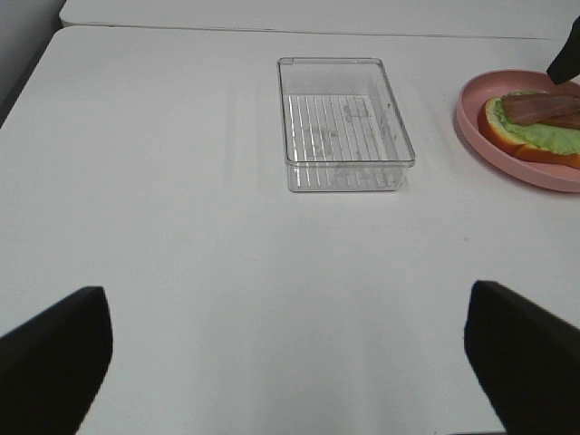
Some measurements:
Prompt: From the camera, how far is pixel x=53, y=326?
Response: ~3.7 inches

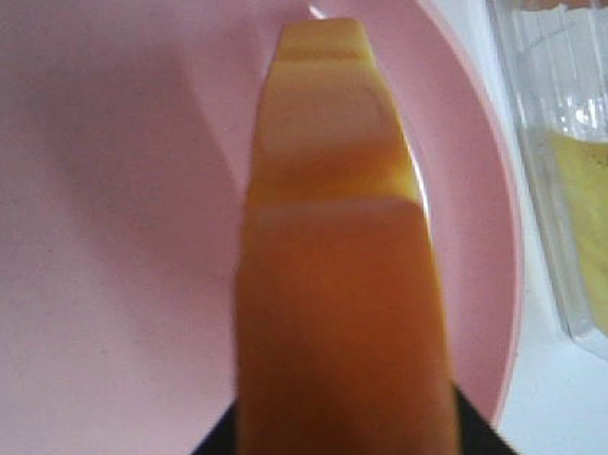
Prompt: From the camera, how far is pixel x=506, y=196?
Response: ~7.9 inches

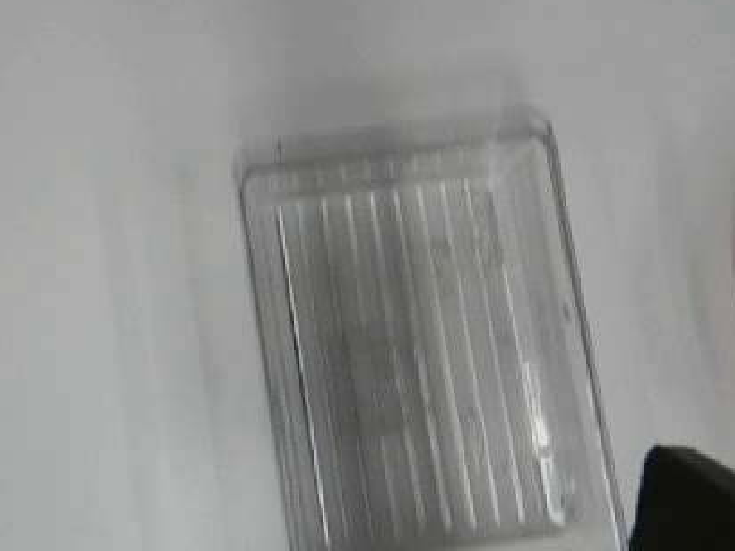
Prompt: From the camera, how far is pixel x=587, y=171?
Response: ~16.5 inches

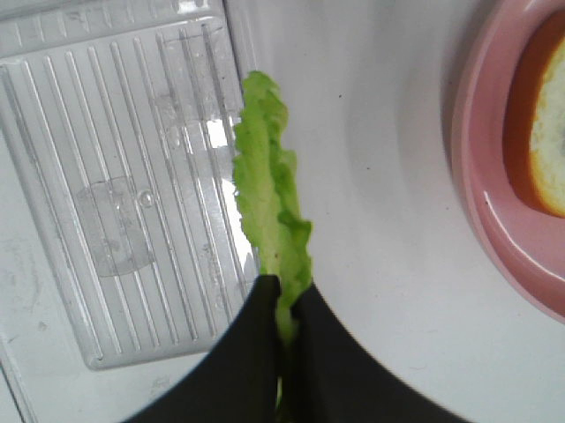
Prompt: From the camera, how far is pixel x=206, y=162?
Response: ~8.7 inches

